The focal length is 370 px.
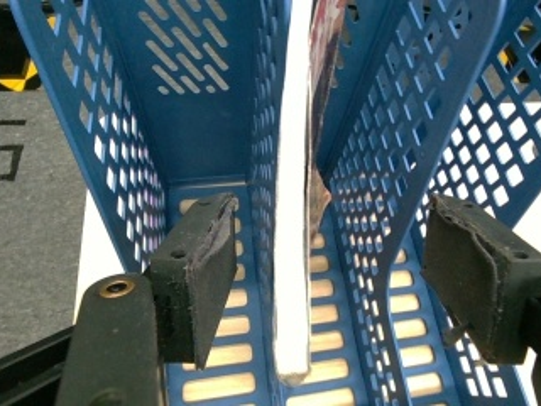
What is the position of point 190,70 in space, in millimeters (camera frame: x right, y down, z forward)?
(-54, -90, 253)

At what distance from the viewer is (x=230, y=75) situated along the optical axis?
0.261 meters

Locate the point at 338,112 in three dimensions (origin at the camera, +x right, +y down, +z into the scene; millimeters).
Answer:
(57, -75, 301)

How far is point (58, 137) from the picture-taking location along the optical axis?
113.4 centimetres

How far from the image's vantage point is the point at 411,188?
212mm

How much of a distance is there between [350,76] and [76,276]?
0.921 m

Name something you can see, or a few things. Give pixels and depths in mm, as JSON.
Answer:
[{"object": "rack divider", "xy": [382, 170], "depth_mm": 251}]

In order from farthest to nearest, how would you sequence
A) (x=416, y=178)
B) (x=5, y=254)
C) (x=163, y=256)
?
(x=5, y=254), (x=416, y=178), (x=163, y=256)

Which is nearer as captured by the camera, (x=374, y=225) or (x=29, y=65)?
(x=374, y=225)

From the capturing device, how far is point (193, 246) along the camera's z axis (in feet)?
0.256

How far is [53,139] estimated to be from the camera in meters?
1.130

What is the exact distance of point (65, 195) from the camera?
3.459 feet

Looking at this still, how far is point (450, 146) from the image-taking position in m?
0.301

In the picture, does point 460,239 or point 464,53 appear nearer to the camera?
point 460,239

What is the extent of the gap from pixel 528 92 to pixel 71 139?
9.99 inches

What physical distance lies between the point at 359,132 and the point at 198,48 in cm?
13.3

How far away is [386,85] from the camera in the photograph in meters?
0.236

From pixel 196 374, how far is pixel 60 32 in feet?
0.887
